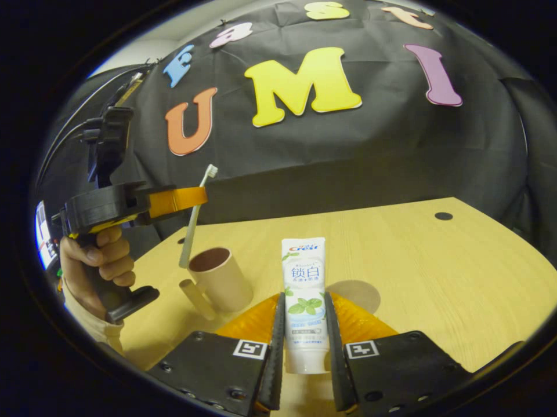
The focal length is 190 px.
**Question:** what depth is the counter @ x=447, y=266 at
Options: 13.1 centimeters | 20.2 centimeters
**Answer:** 20.2 centimeters

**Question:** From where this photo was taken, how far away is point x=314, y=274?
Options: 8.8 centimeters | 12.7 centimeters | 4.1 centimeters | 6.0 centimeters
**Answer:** 12.7 centimeters

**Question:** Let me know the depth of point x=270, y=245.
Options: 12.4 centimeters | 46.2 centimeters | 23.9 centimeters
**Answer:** 46.2 centimeters

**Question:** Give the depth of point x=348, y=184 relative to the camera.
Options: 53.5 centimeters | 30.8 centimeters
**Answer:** 53.5 centimeters

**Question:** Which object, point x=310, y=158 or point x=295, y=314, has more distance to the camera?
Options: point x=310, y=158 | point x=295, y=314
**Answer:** point x=310, y=158

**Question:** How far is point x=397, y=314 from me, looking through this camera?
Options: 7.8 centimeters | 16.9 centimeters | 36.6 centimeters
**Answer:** 16.9 centimeters

